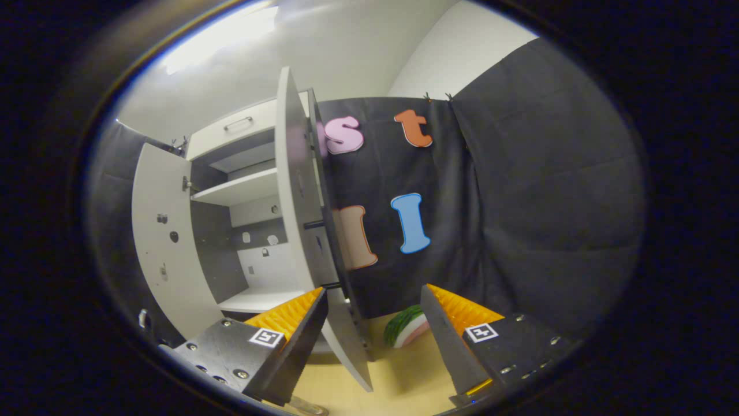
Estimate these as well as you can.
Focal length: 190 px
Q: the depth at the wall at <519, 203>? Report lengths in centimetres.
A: 66.9 cm.
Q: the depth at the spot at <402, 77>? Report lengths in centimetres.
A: 161.1 cm.
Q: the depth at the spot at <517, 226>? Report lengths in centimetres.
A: 68.9 cm.
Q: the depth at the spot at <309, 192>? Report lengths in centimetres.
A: 31.7 cm.
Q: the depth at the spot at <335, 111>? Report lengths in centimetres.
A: 86.5 cm.
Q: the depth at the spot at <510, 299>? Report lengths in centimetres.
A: 71.7 cm.
